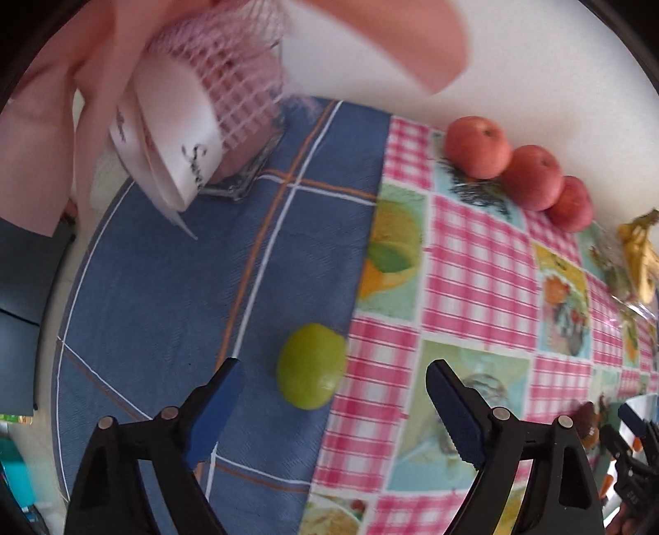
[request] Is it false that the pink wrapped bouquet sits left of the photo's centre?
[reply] no
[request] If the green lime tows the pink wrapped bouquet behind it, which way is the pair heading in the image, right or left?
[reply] right
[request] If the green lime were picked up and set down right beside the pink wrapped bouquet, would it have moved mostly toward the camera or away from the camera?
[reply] toward the camera
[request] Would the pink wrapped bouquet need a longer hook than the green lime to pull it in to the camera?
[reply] no
